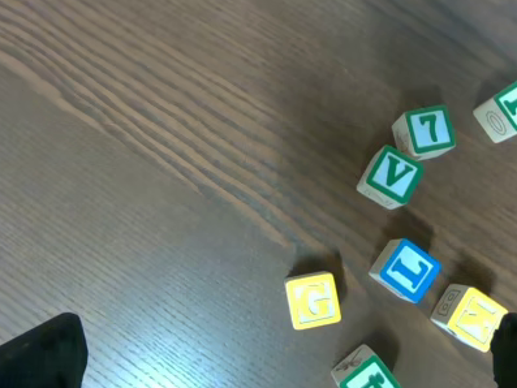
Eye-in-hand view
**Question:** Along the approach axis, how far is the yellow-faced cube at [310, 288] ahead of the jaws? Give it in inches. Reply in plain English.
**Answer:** Counting only the direction the gripper points, the yellow-faced cube at [310, 288] is ahead of the jaw tips by 5.4 inches.

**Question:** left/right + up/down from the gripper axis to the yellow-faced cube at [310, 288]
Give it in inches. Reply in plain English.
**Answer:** To center the yellow-faced cube at [310, 288] on the tool axis, the gripper moves 0.6 inches right and 3.9 inches down.

